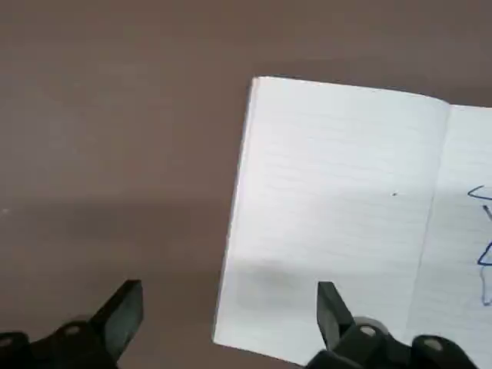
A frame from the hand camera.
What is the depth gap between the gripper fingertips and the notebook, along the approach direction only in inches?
Roughly 2.7 inches
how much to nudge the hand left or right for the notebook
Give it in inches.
Right 3.6 inches
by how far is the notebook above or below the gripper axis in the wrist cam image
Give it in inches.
Up 1.5 inches
